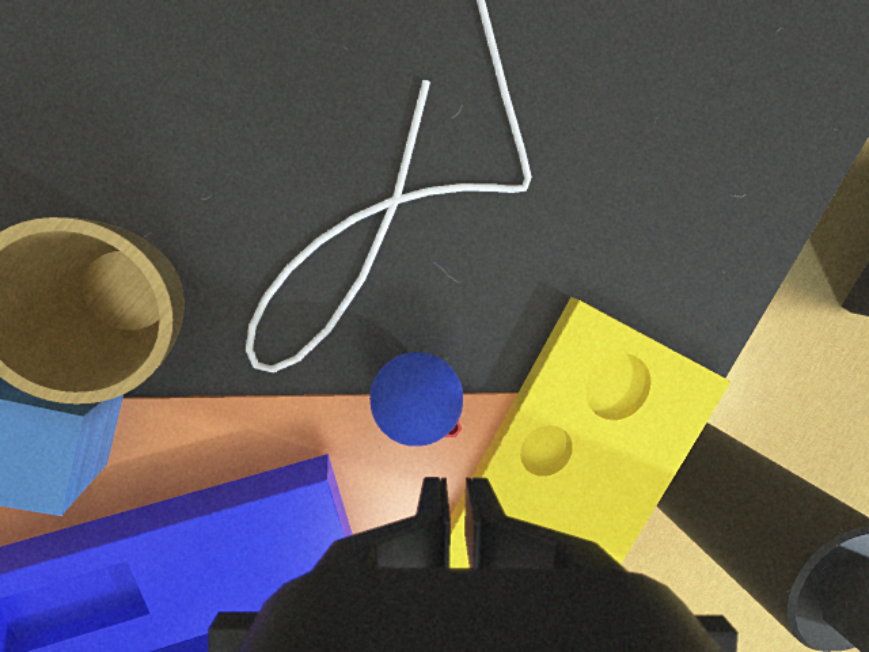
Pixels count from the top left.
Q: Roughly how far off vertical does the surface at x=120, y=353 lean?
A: 16 degrees
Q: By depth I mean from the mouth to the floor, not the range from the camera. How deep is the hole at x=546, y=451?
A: 0.7 centimeters
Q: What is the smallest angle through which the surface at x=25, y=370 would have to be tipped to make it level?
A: 86 degrees
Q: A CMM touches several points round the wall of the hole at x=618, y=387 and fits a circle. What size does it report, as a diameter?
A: 3.7 centimeters
